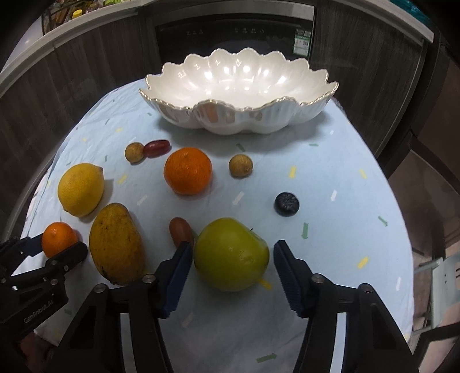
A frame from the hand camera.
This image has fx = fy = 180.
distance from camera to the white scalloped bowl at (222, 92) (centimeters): 27.5
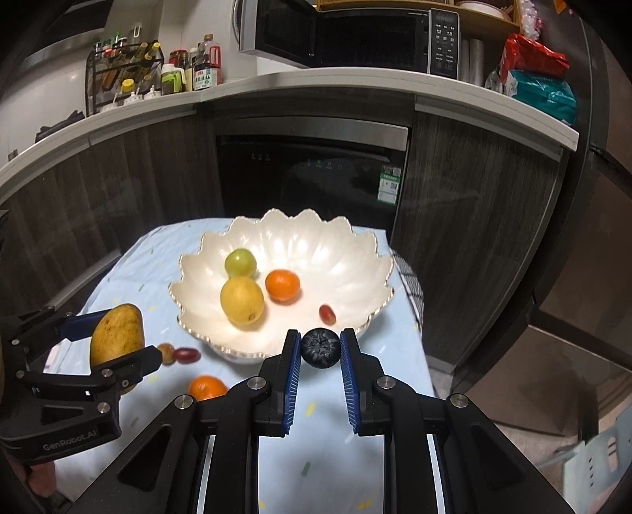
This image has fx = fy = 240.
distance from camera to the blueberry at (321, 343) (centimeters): 11.1
